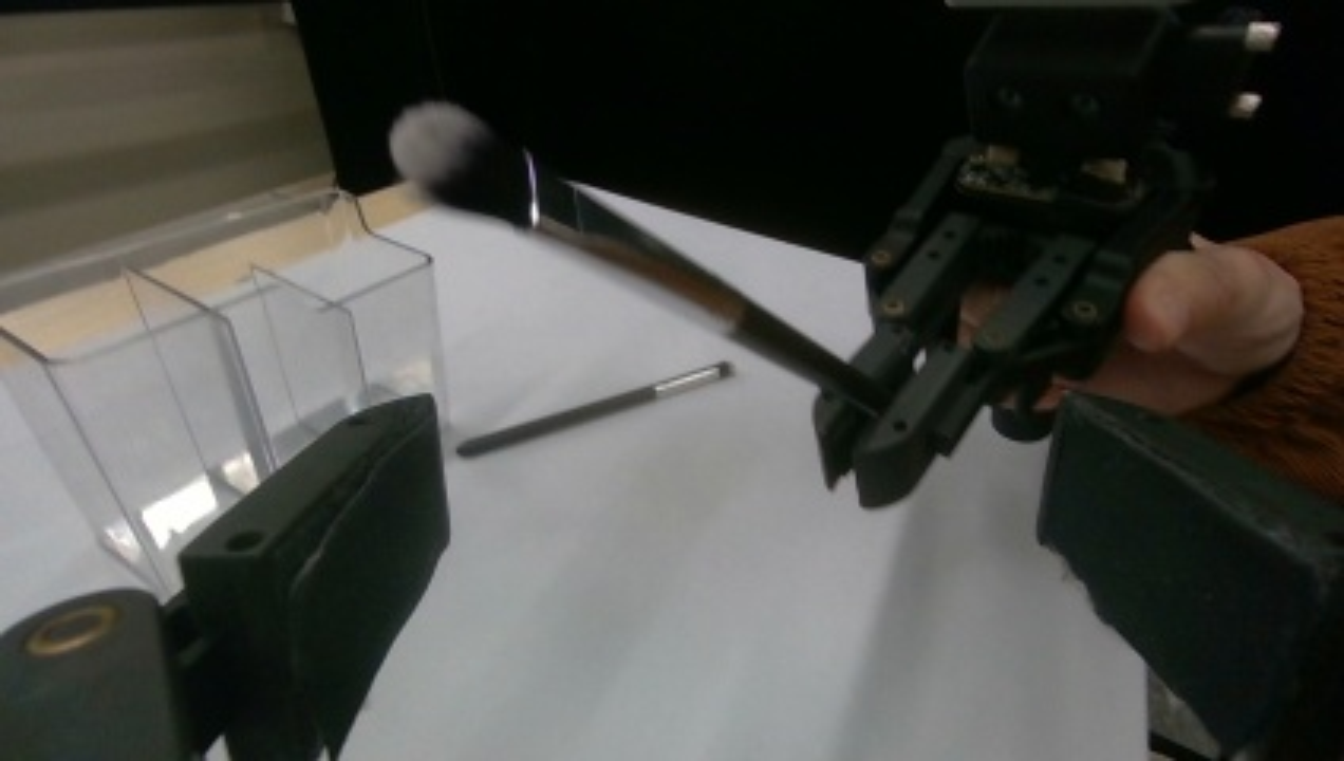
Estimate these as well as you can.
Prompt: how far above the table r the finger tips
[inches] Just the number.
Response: 5.6

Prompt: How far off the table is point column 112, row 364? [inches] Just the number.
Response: 3.8

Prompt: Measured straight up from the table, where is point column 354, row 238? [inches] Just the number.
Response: 3.2

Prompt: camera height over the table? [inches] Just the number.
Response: 8.4

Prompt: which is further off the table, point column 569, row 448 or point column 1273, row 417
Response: point column 1273, row 417

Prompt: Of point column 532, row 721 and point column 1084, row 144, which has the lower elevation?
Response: point column 532, row 721

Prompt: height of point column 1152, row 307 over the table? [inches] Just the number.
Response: 5.5

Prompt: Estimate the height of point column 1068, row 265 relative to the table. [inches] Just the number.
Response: 5.7

